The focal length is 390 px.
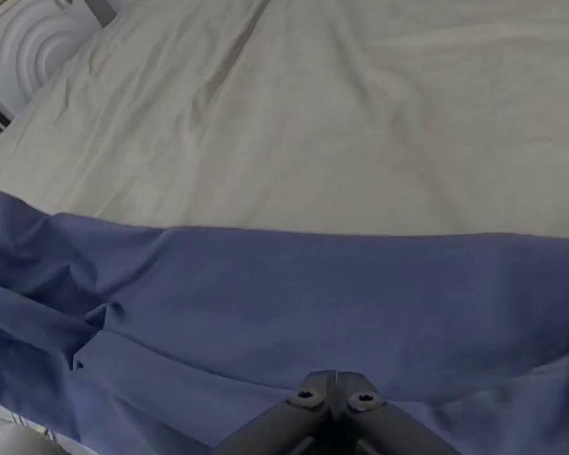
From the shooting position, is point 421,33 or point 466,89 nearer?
point 466,89

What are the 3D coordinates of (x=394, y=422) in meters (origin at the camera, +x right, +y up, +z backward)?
(0.023, -0.044, -0.076)

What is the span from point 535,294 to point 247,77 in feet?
1.138

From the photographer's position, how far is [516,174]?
0.649 ft

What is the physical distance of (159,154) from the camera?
0.382 metres

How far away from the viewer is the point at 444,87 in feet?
0.860

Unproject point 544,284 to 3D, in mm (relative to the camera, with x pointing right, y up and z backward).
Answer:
(117, -28, -148)

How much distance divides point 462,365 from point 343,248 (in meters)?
0.094

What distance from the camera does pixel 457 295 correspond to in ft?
0.558

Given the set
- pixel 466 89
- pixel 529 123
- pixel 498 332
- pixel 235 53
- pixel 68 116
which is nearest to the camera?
pixel 498 332

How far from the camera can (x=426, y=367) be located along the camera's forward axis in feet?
0.524

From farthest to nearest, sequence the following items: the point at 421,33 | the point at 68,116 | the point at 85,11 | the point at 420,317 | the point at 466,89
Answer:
the point at 85,11 > the point at 68,116 > the point at 421,33 > the point at 466,89 > the point at 420,317

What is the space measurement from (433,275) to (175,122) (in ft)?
1.074

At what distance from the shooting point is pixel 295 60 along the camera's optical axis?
37.4 centimetres

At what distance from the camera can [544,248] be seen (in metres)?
0.156

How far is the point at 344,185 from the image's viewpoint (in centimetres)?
25.3

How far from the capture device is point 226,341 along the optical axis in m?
0.220

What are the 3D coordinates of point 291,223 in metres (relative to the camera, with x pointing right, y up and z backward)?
(0.005, 0.002, -0.254)

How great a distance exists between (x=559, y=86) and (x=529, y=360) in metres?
0.196

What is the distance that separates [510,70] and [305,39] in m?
0.232

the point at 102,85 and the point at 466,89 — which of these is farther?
the point at 102,85

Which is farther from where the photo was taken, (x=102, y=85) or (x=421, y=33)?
(x=102, y=85)

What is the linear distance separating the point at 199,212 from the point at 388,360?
0.190m
